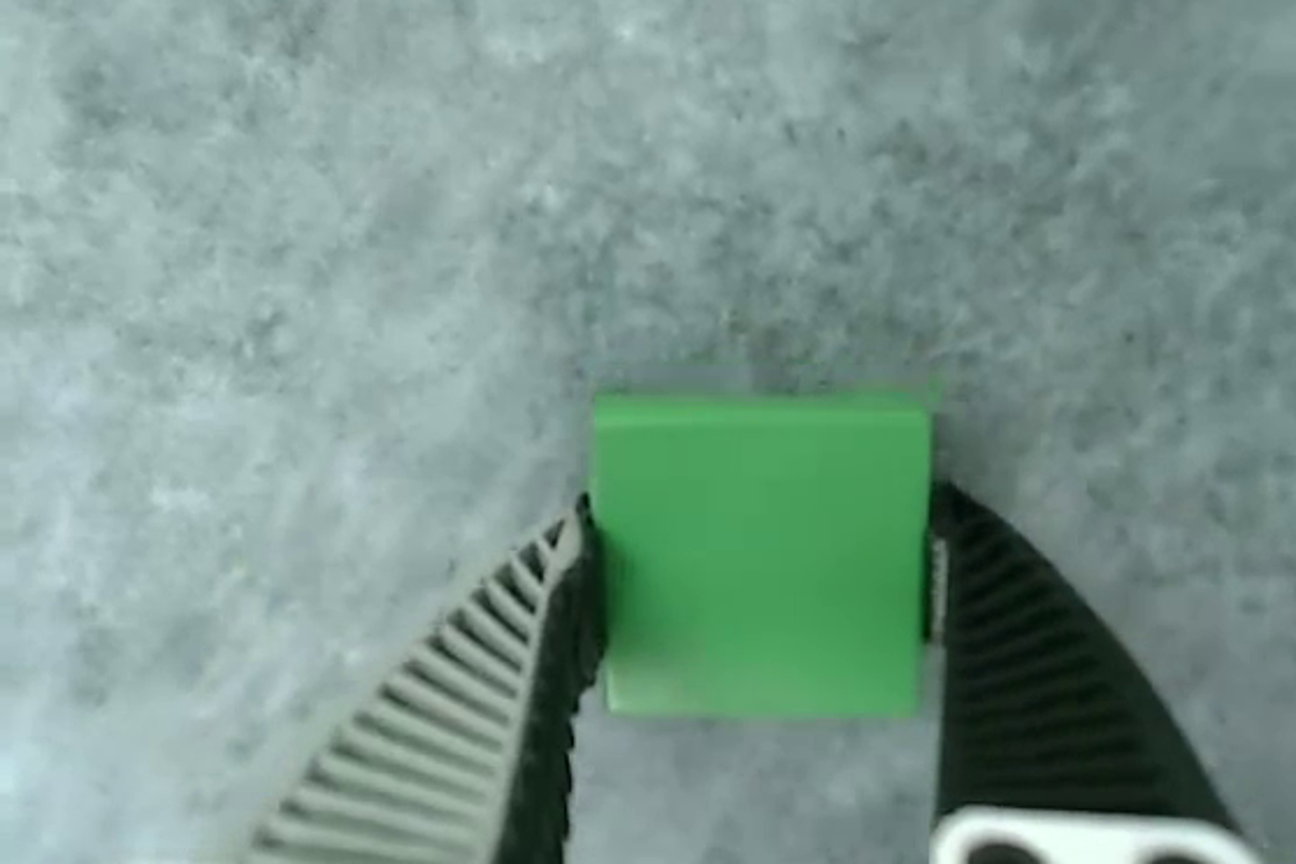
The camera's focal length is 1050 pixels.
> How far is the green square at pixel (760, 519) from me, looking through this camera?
4.5 in
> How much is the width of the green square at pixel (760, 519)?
1.4 in
